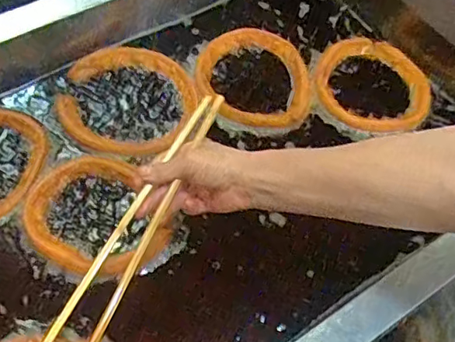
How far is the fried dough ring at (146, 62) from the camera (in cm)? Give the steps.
Endpoints: (55, 101), (198, 101)
Real size ≈ 19.3 cm
Size in the image = 198 − 55 = 143 px
Focal length ≈ 540 px
Distance = focal length × real size ÷ size in the image = 540 × 19.3 ÷ 143 = 72.9 cm
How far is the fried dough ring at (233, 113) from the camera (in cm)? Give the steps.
Endpoints: (195, 80), (310, 80)
Real size ≈ 16.1 cm
Size in the image = 310 − 195 = 115 px
Distance = focal length × real size ÷ size in the image = 540 × 16.1 ÷ 115 = 75.6 cm
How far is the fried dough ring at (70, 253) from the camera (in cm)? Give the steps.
Endpoints: (21, 222), (170, 222)
Real size ≈ 17.5 cm
Size in the image = 170 − 21 = 149 px
Distance = focal length × real size ÷ size in the image = 540 × 17.5 ÷ 149 = 63.4 cm
